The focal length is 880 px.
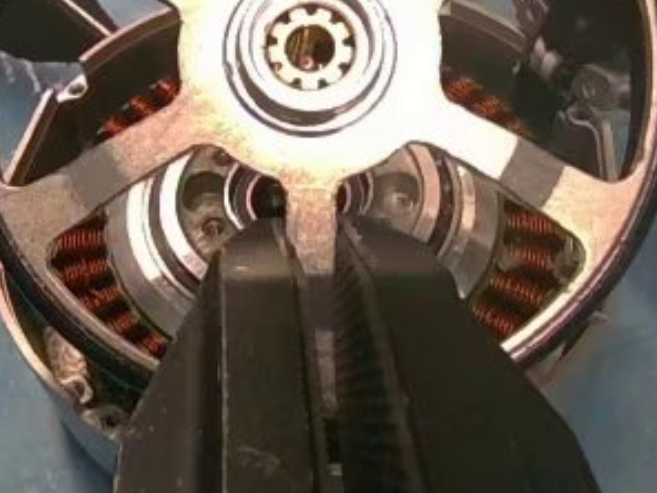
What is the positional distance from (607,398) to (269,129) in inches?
3.21

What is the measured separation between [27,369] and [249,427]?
98mm

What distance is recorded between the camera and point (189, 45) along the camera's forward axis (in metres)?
0.096

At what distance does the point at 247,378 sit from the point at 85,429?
0.052 meters

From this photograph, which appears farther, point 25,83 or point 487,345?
point 25,83

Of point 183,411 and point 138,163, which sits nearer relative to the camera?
point 183,411

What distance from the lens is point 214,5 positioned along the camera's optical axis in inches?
3.78

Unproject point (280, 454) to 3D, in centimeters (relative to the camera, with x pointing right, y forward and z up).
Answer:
(-0.4, 6.4, -1.5)

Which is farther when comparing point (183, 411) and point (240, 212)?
point (240, 212)

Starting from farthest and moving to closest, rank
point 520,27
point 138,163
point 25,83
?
1. point 25,83
2. point 520,27
3. point 138,163

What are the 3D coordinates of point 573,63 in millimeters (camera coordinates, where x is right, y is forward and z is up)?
(37, 137, 28)

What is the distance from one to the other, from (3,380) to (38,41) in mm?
73

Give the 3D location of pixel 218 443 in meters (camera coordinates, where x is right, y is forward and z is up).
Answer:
(-0.008, 0.066, -0.014)

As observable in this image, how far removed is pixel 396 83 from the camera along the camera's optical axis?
9.9cm

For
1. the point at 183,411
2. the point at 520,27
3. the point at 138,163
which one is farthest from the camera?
the point at 520,27

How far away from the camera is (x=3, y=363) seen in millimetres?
153

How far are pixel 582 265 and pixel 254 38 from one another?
0.145 feet

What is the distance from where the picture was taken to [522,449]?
0.067 meters

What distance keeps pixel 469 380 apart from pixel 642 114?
48 mm

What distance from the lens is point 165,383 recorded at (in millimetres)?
74

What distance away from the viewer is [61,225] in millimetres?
96

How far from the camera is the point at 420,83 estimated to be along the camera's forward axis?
10.0cm

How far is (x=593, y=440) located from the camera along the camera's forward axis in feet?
0.476
